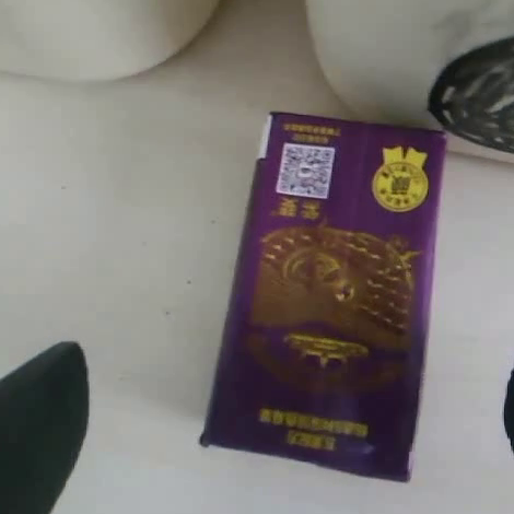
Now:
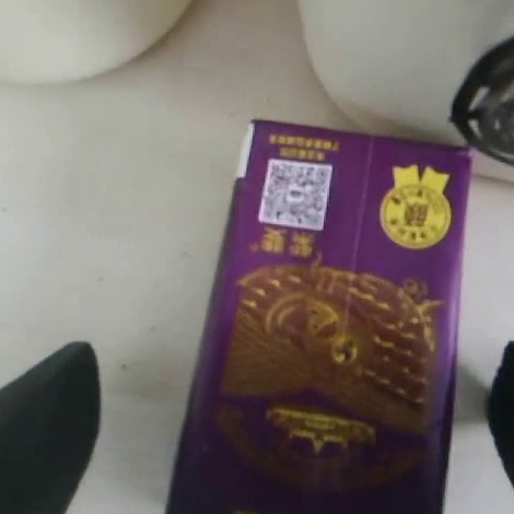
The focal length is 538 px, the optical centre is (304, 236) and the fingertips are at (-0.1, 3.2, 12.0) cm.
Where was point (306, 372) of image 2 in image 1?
[315, 307]
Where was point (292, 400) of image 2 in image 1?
[304, 329]
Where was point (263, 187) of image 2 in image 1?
[279, 165]
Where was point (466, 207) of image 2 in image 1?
[441, 178]
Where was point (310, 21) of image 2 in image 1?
[317, 33]
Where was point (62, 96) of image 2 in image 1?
[110, 92]
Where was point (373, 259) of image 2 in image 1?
[367, 220]
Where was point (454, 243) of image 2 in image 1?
[431, 207]
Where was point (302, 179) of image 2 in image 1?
[310, 159]
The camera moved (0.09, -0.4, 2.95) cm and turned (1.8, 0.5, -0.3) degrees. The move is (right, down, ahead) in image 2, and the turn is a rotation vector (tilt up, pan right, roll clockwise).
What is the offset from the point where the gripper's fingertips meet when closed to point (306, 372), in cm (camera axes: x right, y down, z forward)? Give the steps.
Same point in image 1: (315, 307)
Lens distortion: small
Without the rotation = (315, 307) rotated by (-1.8, -0.5, 0.3) degrees = (310, 324)
Parallax in y = 324 - 372 = -48 px
Pixels from centre = 324 - 236 = 88 px
Depth = (focal length × move down - pixels from centre × move ahead) / parallax = (538 × (-0.4) - 88 × 2.95) / (-48) = (-215.2 - 259.6) / (-48) = -474.8 / (-48) = 9.9 cm
Right of the camera = (x - centre x) × depth / focal length = (306 - 304) × 9.9 / 538 = 0.0 cm
Down from the camera = (y - centre y) × depth / focal length = (372 - 236) × 9.9 / 538 = 2.5 cm
From the fingertips = (right, down, depth) - fingertips = (0.0, 2.5, 9.9) - (-0.1, 3.2, 12.0) = (0.1, -0.7, -2.1) cm
Between the fingers? maybe
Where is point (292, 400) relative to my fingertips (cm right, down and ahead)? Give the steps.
Same point in image 1: (304, 329)
Lens distortion: small
Without the rotation = (304, 329) rotated by (-1.8, -0.5, 0.3) degrees = (299, 346)
Parallax in y = 346 - 400 = -54 px
Pixels from centre = 346 - 236 = 110 px
Depth = (focal length × move down - pixels from centre × move ahead) / parallax = (538 × (-0.4) - 110 × 2.95) / (-54) = (-215.2 - 324.5) / (-54) = -539.7 / (-54) = 10.0 cm
Right of the camera = (x - centre x) × depth / focal length = (292 - 304) × 10.0 / 538 = -0.2 cm
Down from the camera = (y - centre y) × depth / focal length = (400 - 236) × 10.0 / 538 = 3.0 cm
From the fingertips = (right, down, depth) - fingertips = (-0.2, 3.0, 10.0) - (-0.1, 3.2, 12.0) = (-0.1, -0.2, -2.0) cm
Between the fingers? yes
